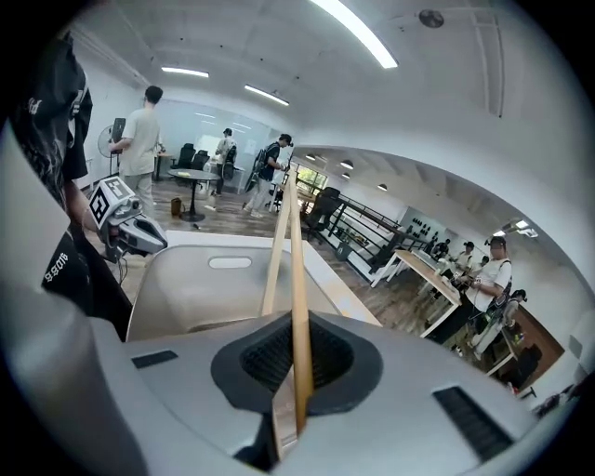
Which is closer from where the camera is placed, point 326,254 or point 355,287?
point 355,287

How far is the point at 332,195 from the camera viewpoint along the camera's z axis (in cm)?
244.1

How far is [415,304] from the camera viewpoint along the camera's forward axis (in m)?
2.296

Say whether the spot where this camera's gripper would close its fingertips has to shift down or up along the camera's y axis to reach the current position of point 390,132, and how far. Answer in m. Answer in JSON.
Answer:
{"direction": "up", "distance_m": 2.222}

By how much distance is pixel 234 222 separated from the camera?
255.6 cm

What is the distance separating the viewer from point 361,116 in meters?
2.559

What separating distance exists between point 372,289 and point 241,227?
103.80 inches

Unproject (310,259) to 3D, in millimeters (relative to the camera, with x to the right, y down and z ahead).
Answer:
(65, 112, 816)

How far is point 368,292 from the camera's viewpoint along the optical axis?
84.99 inches

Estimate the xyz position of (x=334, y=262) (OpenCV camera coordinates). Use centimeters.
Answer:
(65.2, 41.4, 260.2)

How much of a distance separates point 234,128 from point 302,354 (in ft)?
18.824

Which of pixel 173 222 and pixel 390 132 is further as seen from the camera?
pixel 390 132

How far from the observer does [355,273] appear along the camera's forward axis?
2.526m

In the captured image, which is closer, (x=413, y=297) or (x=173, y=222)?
(x=173, y=222)

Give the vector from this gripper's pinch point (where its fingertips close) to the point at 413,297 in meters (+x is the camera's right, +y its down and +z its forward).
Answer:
(2.577, 1.222, 2.441)

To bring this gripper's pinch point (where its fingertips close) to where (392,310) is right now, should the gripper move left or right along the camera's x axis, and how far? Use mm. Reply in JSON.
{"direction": "right", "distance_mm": 1552}

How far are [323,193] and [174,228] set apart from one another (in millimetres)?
2519

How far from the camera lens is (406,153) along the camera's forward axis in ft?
6.289

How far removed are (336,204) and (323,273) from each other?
205.8 centimetres

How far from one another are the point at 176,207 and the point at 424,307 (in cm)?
526.7

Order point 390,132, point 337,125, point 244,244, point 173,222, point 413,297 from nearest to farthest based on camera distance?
point 244,244 → point 173,222 → point 390,132 → point 413,297 → point 337,125

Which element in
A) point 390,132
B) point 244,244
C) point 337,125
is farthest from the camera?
point 337,125

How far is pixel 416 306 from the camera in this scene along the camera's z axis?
2.248 m

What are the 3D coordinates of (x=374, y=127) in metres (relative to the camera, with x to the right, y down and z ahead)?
(1.620, -2.470, 2.357)

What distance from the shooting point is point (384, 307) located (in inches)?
76.44

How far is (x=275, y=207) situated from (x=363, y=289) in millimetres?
3227

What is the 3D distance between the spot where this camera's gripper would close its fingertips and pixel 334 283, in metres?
0.638
